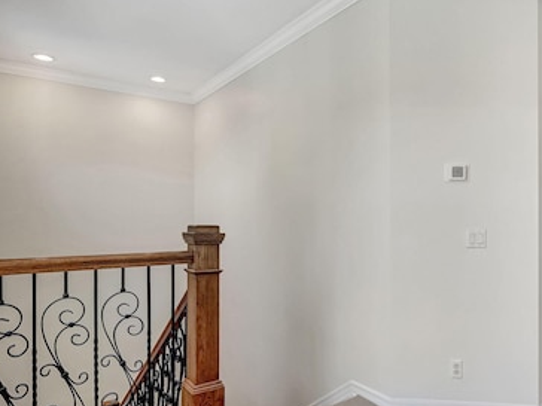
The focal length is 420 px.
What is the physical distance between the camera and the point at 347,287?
2763 millimetres

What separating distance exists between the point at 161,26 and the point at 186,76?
3.99 feet

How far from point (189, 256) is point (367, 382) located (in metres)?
1.44

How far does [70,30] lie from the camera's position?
3.73 metres

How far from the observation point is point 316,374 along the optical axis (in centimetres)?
303

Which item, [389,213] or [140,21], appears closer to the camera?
[389,213]

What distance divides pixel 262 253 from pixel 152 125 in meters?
2.36

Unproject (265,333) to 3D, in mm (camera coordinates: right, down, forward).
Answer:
(-29, 1157, 3713)

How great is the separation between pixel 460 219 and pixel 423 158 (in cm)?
42

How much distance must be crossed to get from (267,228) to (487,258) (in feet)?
6.38

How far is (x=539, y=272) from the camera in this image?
7.36 ft

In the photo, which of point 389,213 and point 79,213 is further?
point 79,213

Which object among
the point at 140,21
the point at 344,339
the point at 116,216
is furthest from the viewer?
the point at 116,216

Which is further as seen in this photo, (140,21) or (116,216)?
(116,216)

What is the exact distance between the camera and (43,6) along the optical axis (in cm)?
334

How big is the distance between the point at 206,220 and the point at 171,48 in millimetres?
1966

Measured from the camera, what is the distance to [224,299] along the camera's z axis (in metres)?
4.44

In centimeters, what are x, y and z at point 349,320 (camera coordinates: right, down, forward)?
(53, 78, 274)

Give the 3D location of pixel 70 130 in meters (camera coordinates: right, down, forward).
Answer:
(-2.08, -0.76, 4.81)

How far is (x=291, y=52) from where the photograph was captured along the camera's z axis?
11.4 feet

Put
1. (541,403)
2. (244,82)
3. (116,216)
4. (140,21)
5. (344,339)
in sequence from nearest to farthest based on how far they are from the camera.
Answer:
(541,403), (344,339), (140,21), (244,82), (116,216)

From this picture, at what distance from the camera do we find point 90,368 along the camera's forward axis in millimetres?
4792

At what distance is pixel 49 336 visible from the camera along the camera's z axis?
4536 millimetres
